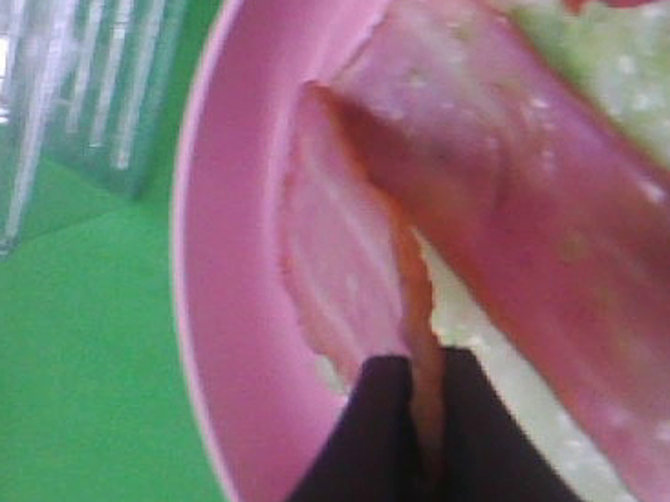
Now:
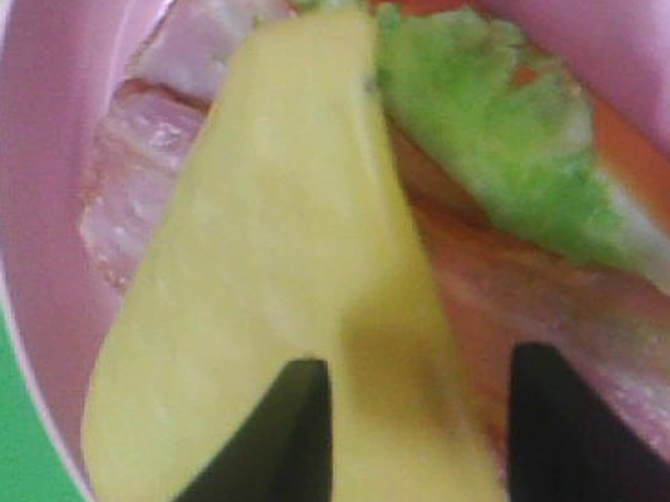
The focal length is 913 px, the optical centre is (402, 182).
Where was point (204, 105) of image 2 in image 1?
[397, 121]
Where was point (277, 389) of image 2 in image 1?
on the gripper
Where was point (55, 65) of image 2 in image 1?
[252, 101]
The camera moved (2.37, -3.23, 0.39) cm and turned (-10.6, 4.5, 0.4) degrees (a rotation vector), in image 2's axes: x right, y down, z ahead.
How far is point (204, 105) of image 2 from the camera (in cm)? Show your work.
Same point in image 1: (397, 121)
Lens distortion: small
Without the rotation = (397, 121) rotated by (10.6, -4.5, -0.4) degrees = (323, -53)
Shift in y = -53 - 105 = -158 px
Pixels from centre = -53 - 182 = -235 px
Depth = (focal length × move down - pixels from centre × move ahead) / shift = (913 × (-3.23) - (-235) × 0.39) / (-158) = (-2948.99 - (-91.65)) / (-158) = -2857.34 / (-158) = 18.1 cm
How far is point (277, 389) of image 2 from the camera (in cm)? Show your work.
Same point in image 1: it moves with the camera, so can't triangulate
Depth by eye ≈ 10.6 cm
